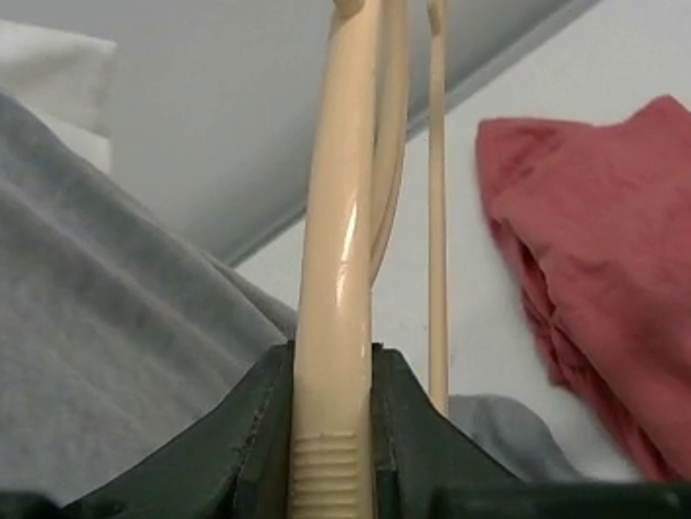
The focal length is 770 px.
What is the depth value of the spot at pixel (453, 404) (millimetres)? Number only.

555

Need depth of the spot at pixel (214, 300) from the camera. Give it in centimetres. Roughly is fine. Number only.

32

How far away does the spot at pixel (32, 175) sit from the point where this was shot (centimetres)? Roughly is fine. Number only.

25

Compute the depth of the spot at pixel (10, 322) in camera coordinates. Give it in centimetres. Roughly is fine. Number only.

22

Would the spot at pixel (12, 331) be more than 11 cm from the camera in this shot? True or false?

True

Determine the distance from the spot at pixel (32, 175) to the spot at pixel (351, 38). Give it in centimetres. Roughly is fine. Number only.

14

